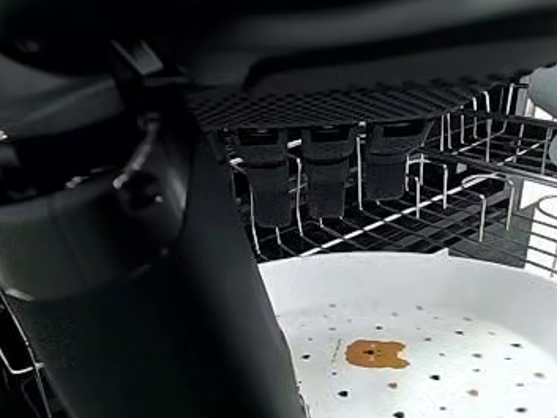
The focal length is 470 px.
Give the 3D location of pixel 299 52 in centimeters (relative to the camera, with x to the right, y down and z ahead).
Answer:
(0.2, -1.7, 5.3)

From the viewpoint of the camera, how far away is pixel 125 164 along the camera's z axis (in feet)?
0.16

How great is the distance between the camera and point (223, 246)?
59 mm

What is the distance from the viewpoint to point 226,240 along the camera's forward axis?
0.197 ft

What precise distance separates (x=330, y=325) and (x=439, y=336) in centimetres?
5.2

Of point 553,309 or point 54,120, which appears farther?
point 553,309

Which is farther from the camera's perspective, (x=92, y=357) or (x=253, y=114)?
(x=253, y=114)

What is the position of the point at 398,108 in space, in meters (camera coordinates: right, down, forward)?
(0.021, -0.017, 0.083)

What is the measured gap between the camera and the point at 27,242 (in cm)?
4.7

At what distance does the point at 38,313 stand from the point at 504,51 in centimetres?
6.0

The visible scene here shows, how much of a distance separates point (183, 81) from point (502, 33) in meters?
0.04

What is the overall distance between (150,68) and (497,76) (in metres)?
0.04

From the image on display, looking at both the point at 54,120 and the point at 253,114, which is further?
the point at 253,114

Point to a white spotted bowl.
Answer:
(448, 377)

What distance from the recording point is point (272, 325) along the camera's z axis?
70mm

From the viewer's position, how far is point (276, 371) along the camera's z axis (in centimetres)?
6.7

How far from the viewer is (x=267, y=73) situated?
57mm

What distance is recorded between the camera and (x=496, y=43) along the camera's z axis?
5.5cm
